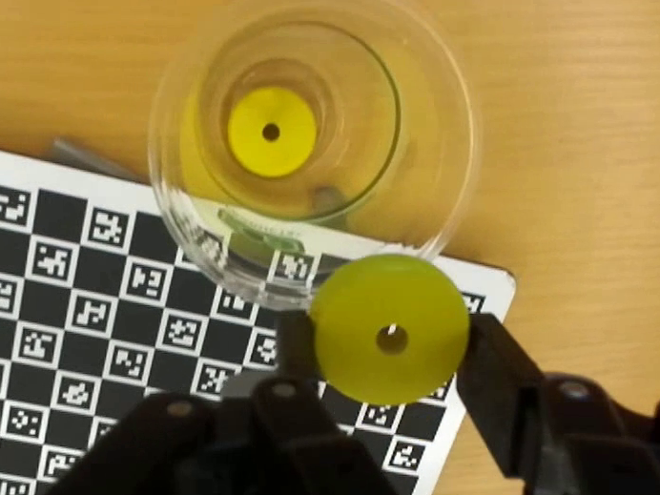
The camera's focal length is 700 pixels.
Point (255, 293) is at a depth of 29.7 cm.
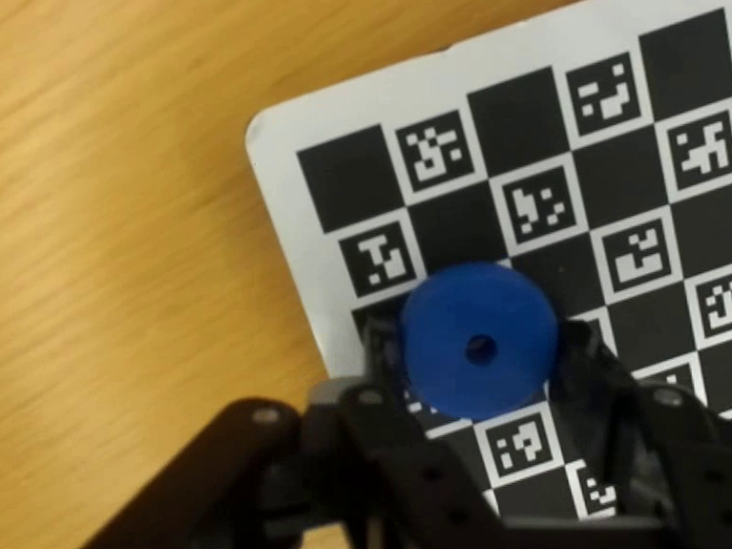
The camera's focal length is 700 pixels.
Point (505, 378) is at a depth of 16.6 cm.
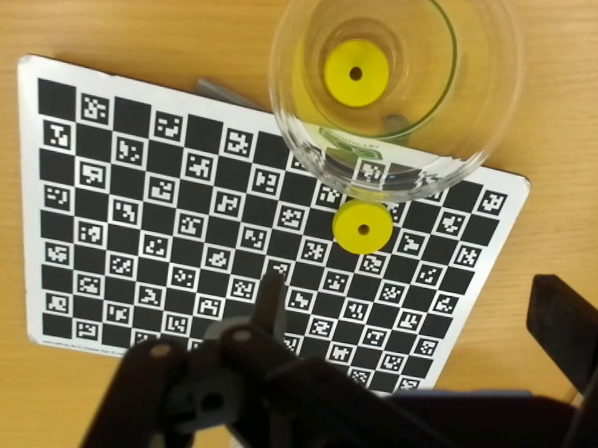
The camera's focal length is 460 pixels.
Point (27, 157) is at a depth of 27.3 cm.
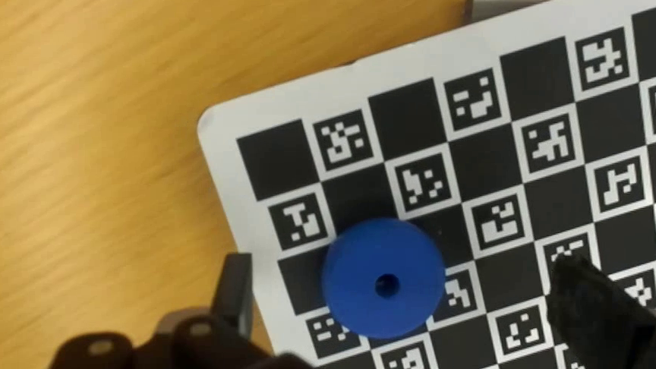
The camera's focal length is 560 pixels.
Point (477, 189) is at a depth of 17.5 cm.
